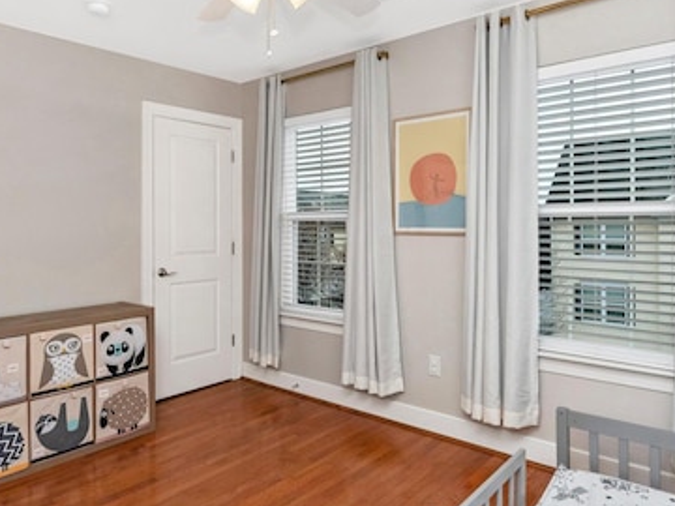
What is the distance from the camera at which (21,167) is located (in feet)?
9.86

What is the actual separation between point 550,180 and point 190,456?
2.53 m

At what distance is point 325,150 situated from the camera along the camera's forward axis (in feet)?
12.8

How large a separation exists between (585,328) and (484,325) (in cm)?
51

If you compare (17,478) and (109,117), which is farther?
(109,117)

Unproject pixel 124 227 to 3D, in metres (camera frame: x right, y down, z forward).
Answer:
(-1.51, -0.18, 3.56)

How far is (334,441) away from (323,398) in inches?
26.7

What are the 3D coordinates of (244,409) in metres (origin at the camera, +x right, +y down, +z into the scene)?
(-0.67, 1.11, 3.73)

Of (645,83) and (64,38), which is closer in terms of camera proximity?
(645,83)

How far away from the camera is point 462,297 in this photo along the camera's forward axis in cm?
320

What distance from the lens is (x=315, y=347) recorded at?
3.97m

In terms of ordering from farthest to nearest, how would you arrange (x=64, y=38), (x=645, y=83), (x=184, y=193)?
(x=184, y=193), (x=64, y=38), (x=645, y=83)

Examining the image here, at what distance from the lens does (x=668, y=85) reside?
253 centimetres

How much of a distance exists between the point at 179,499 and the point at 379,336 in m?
1.53

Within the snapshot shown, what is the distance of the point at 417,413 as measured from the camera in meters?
3.42

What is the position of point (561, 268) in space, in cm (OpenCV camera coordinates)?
(121, 8, 291)

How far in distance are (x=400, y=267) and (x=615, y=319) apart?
1252mm

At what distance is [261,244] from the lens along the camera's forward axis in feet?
13.5

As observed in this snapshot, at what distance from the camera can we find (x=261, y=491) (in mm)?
2621

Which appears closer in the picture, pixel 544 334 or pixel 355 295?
pixel 544 334

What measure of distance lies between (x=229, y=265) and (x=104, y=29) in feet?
6.63

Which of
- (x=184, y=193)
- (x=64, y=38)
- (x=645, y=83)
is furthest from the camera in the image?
(x=184, y=193)

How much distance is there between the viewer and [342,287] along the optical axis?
388 cm
